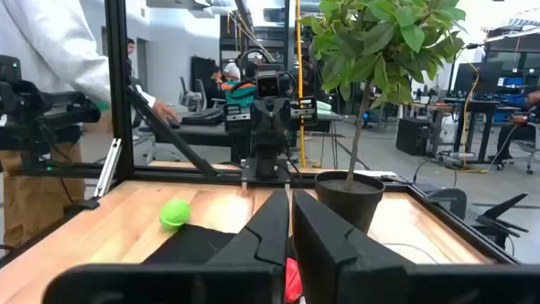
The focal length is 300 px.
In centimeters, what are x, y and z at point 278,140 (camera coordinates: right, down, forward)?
(2.1, -2.8, 72.8)

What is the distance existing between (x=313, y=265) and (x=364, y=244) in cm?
1.8

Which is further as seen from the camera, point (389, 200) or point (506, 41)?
point (506, 41)

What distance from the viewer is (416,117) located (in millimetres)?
4648

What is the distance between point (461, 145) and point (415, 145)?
597 mm

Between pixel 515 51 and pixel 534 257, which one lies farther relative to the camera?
pixel 515 51

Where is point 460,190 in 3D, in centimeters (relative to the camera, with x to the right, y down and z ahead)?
(44.0, 9.0, 68.8)

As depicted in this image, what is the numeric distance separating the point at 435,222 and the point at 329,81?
15.28 inches

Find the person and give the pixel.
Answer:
(42,48)

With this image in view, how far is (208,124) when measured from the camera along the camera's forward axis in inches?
47.98

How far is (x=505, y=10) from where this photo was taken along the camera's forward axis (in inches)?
181.36

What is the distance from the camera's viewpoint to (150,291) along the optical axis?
0.04 metres

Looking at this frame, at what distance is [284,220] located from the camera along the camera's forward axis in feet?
0.26

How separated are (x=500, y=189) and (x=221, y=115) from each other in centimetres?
338.3

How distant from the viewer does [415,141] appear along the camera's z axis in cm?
452.0

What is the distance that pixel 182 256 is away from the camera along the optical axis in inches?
17.22

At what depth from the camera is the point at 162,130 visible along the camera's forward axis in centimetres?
72.4

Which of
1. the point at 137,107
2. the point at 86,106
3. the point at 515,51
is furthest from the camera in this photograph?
the point at 515,51
